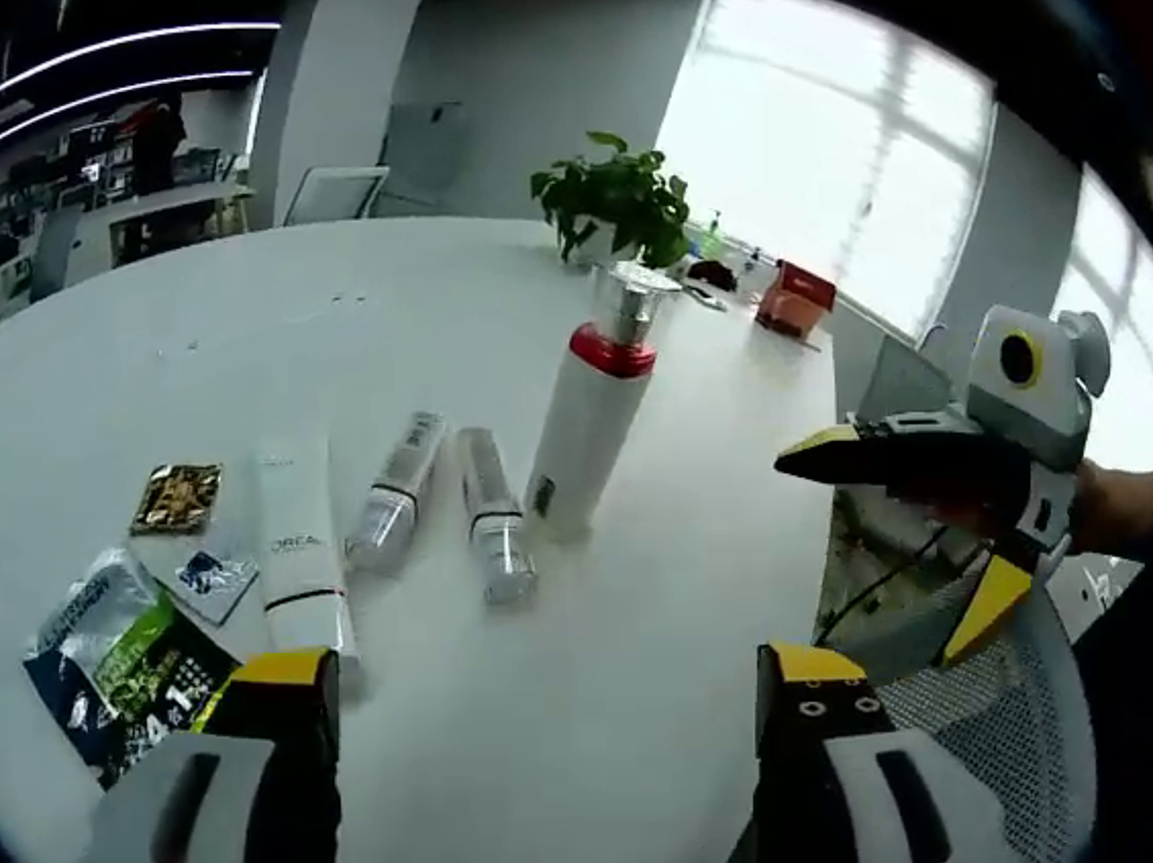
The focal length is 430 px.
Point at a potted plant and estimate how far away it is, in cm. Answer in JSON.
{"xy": [615, 211], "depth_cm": 77.5}
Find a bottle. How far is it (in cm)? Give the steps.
Position in the image: (607, 366)
Edge pixels: (556, 387), (633, 415)
Apparent size = √((633 - 556)² + (415 - 387)²) = 82 px
True size ≈ 4.2 cm
Depth = focal length × true size / apparent size = 430 × 4.2 / 82 = 22.0 cm
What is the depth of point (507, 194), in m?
2.515
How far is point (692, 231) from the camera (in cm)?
208.3
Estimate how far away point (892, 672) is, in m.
0.180
